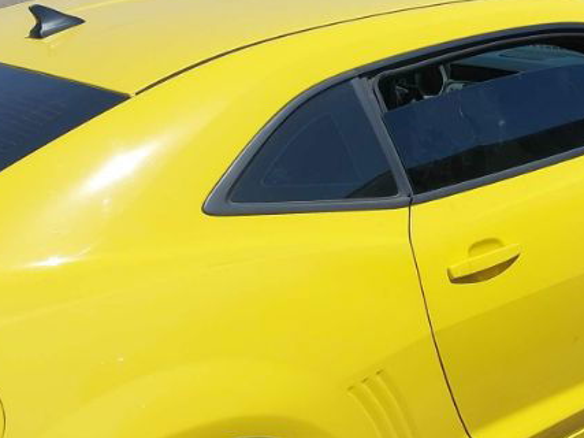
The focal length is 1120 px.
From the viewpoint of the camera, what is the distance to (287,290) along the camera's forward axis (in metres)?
2.40

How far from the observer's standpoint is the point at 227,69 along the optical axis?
260 centimetres

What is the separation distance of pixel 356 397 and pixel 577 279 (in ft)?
2.54

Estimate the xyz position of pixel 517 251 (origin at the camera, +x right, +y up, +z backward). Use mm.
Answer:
(567, -80, -2768)

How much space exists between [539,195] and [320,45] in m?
0.68

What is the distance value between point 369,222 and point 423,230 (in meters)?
0.14

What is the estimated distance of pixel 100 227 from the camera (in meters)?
2.30

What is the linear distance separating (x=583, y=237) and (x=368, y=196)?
0.66m

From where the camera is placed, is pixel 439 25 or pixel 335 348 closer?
pixel 335 348

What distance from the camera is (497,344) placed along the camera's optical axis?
9.03 feet

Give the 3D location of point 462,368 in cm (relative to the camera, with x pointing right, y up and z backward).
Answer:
(42, -37, -269)

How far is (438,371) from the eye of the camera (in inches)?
104

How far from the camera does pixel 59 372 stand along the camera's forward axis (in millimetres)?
2101

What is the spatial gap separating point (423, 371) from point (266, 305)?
0.47 meters

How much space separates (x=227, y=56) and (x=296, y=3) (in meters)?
0.51

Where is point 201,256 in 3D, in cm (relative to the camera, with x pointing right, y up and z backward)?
(-18, -8, -234)

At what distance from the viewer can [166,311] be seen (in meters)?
2.24

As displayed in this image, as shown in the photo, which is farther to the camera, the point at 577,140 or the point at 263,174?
the point at 577,140

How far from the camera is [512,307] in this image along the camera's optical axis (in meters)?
2.76

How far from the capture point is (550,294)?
284 centimetres
